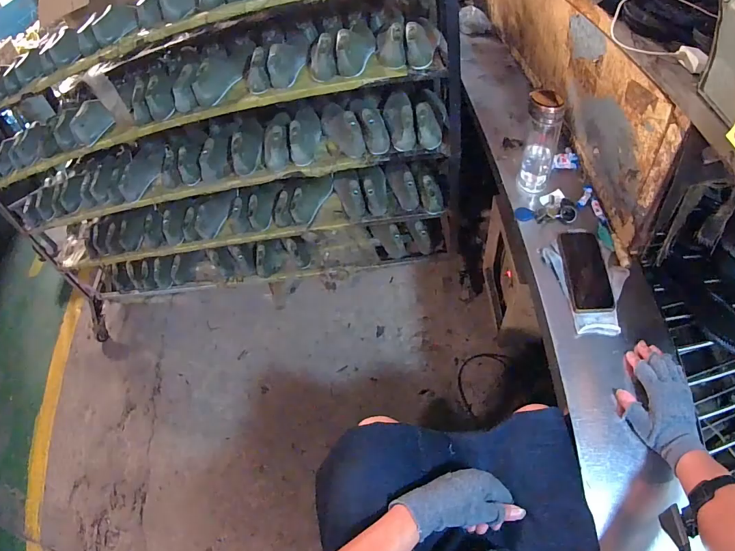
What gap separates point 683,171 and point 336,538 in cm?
70.1

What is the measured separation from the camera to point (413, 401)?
1.247 meters

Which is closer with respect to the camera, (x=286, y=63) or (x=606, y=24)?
(x=606, y=24)

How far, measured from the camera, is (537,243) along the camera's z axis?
701 mm

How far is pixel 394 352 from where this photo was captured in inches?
53.08

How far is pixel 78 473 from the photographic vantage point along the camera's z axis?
1173mm

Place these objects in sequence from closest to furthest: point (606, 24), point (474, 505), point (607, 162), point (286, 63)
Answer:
1. point (474, 505)
2. point (606, 24)
3. point (607, 162)
4. point (286, 63)

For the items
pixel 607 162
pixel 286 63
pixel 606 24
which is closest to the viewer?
pixel 606 24

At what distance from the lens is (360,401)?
125.5 centimetres

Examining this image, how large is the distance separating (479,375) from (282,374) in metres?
0.637

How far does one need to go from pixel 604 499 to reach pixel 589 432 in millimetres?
105

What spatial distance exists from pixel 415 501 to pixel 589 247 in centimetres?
69.2

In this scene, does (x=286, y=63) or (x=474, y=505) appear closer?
(x=474, y=505)

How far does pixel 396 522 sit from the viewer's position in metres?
0.425

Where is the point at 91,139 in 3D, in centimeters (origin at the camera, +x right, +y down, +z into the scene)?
(-69.4, -33.3, 84.9)

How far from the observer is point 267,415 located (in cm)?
127.0

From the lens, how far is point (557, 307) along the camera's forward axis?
0.630 m

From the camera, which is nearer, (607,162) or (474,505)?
(474,505)

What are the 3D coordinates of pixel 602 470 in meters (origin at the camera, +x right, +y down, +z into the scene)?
(0.329, 0.279, 0.478)

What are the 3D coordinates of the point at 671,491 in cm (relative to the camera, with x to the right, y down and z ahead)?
(45.8, 33.5, 45.0)

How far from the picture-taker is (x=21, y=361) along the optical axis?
1.401m

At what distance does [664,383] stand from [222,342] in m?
1.342

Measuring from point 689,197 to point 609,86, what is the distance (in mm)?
245
